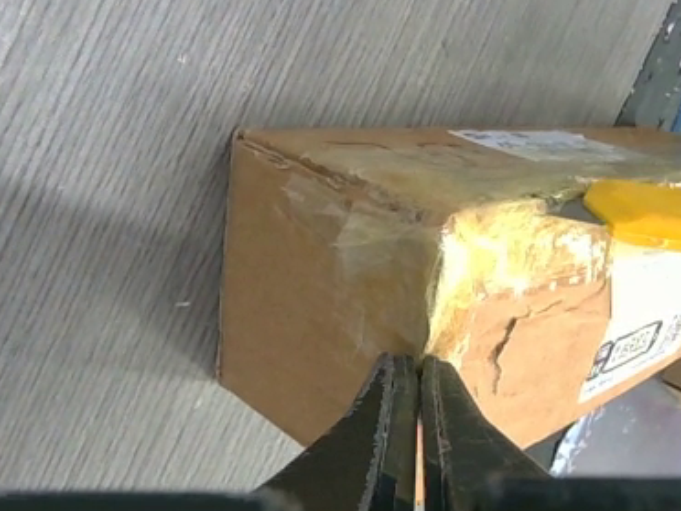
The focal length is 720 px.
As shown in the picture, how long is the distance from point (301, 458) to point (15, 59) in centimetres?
9.9

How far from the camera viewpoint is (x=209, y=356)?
0.201 m

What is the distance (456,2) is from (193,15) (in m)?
0.090

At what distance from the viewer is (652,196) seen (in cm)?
15.6

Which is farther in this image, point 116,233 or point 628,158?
point 628,158

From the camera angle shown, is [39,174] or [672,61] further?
[672,61]

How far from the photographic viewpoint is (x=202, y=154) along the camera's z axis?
17.8 cm

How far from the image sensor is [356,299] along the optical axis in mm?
151

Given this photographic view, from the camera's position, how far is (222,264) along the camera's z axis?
192 mm

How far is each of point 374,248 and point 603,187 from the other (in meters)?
0.060

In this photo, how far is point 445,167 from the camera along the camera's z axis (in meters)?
0.169

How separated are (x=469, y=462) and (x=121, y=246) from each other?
0.111m

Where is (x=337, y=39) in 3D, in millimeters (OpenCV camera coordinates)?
(0, -57, 193)

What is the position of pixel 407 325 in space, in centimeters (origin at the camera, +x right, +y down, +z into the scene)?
(1.3, 1.4, 14.0)

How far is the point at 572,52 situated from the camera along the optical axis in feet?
0.890

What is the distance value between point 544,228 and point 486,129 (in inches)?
4.26

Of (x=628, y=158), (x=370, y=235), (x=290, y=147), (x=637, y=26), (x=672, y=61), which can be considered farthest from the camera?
(x=672, y=61)

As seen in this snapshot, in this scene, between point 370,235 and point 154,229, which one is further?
point 154,229

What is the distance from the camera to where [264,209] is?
172 millimetres

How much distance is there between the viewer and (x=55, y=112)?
15.2cm

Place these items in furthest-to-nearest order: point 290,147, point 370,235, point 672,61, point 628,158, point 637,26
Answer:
point 672,61 → point 637,26 → point 628,158 → point 290,147 → point 370,235

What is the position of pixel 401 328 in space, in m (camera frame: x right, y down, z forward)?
(0.012, 0.014, 0.141)

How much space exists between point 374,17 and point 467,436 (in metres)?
0.137
